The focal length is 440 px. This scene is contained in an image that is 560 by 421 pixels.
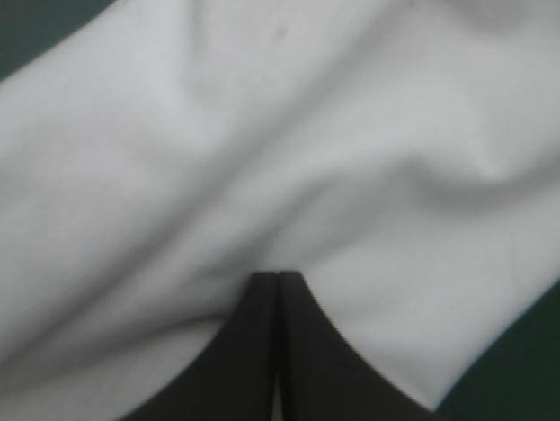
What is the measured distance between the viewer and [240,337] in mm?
85

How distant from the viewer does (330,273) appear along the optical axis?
12.8cm

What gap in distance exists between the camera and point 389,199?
0.420 feet

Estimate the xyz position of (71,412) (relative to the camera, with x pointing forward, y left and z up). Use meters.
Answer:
(0.119, 0.054, -0.052)

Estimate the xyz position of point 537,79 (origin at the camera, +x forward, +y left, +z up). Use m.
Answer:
(0.137, -0.079, 0.040)

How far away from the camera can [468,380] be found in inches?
5.62

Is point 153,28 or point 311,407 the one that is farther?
point 153,28

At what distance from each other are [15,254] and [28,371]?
31mm

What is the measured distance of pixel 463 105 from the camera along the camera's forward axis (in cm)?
13.2

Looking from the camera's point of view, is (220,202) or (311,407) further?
(220,202)

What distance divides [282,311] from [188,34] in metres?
0.073

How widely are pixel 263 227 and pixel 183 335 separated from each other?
37 mm

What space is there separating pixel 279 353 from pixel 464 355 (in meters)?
0.064

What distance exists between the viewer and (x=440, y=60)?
131 mm

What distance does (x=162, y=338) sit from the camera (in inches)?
4.81

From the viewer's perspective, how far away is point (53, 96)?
0.356 feet
